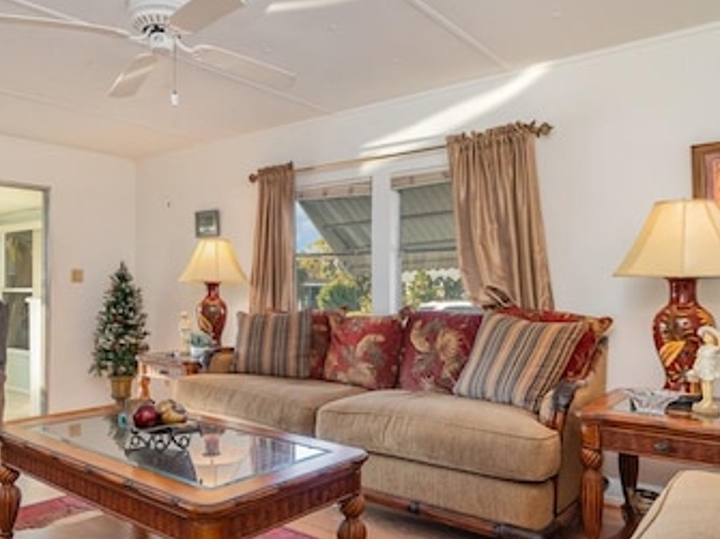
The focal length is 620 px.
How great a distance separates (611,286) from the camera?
3.65 metres

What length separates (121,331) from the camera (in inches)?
224

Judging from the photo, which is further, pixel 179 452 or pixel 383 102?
pixel 383 102

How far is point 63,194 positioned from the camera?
553 centimetres

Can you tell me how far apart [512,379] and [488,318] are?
46 centimetres

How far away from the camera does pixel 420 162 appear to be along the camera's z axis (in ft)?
14.4

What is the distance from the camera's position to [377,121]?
4541 mm

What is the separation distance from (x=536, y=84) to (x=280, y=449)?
2726 mm

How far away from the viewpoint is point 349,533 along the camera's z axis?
2241 mm

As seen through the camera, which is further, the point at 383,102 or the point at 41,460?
the point at 383,102

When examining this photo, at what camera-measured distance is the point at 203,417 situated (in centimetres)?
284

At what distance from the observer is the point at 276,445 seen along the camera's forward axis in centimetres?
239

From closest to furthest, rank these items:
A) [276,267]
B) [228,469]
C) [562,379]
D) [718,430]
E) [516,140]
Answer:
[228,469] < [718,430] < [562,379] < [516,140] < [276,267]

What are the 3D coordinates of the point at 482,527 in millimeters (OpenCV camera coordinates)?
(511, 1112, 2753)

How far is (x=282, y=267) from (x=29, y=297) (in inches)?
97.4

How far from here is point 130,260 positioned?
6113 mm

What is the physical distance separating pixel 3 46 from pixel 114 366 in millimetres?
3248

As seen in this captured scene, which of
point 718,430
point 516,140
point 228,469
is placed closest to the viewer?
point 228,469

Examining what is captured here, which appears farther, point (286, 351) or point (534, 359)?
point (286, 351)

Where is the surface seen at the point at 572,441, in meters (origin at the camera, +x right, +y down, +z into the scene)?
(0.94, 0.77, 2.92)

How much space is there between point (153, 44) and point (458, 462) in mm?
2302

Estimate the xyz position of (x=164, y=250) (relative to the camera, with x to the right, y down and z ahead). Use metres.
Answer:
(-1.92, -0.18, 5.89)

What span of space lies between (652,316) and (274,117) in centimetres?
292
